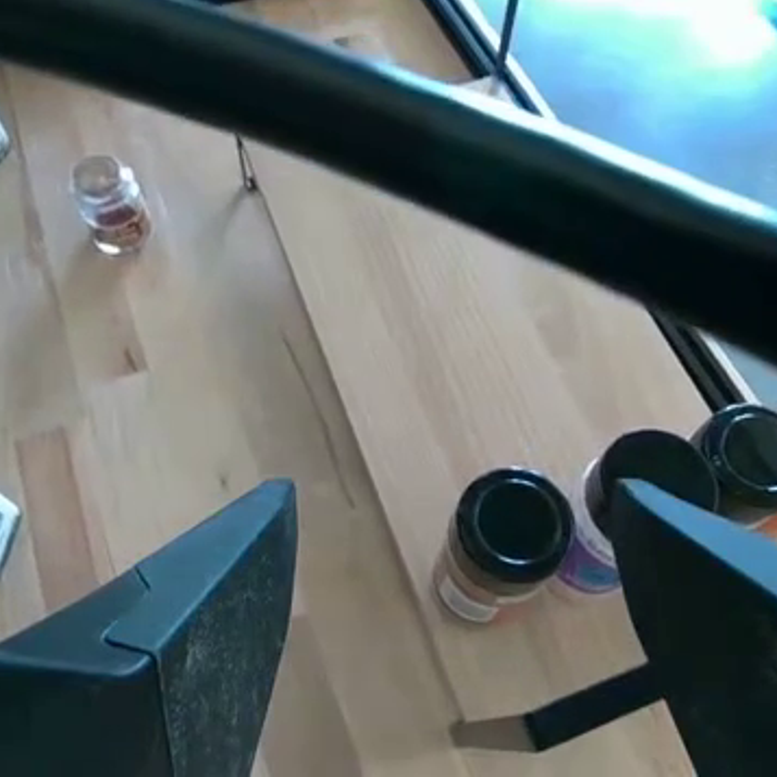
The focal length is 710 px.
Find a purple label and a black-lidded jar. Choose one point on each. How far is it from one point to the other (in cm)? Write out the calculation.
Purple label: at (588, 573), depth ≈ 30.6 cm
Black-lidded jar: at (749, 440), depth ≈ 27.9 cm
Gap across the image ≈ 8.2 cm
Depth gap = 30.6 - 27.9 = 2.7 cm
Total distance = √(gap across the image² + depth gap²) = √(8.2² + 2.7²) = 8.6 cm
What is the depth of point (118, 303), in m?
0.473
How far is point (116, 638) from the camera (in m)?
0.060
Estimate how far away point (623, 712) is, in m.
0.204
